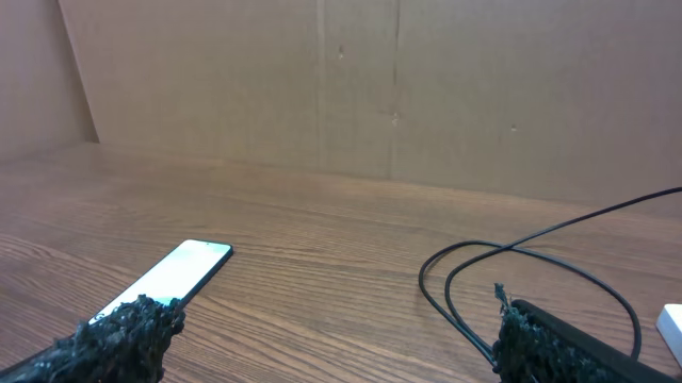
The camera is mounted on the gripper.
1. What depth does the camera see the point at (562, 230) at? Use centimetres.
47.8cm
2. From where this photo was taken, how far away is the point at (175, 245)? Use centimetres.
47.1cm
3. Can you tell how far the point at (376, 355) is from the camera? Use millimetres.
304mm
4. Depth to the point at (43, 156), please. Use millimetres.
841mm
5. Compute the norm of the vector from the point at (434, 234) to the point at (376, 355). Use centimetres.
21.6cm
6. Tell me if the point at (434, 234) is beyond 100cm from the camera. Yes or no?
No
